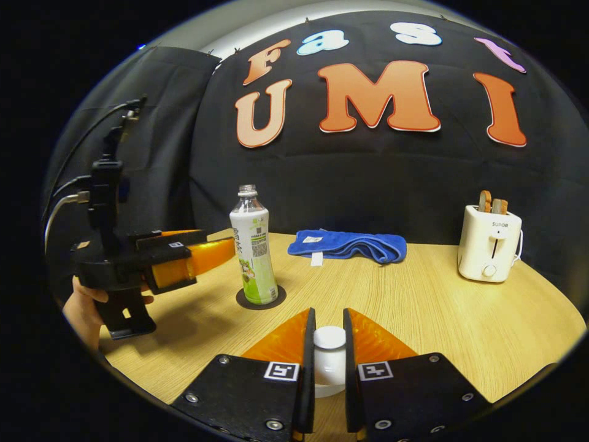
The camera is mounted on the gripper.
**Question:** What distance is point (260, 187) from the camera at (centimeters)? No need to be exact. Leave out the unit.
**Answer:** 69

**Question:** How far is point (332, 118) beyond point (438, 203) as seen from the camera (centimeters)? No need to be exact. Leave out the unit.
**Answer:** 8

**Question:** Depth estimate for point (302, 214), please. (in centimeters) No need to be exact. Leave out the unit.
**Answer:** 64

